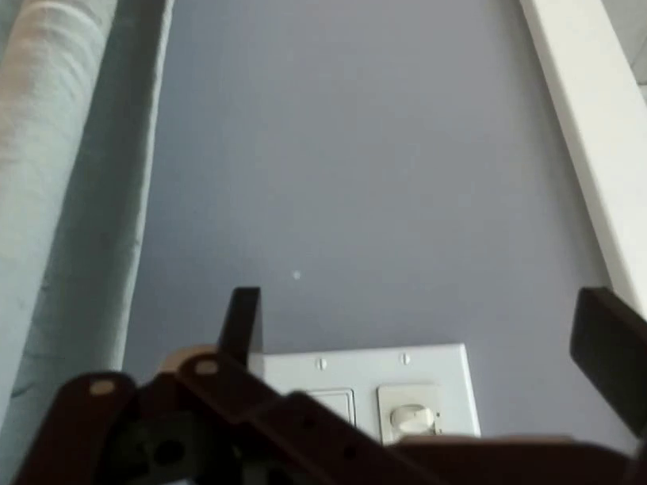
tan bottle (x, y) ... not visible
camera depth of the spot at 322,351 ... 32.4 cm
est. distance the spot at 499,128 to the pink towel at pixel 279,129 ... no pink towel in this image
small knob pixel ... 413,418
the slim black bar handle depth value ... can't see any slim black bar handle
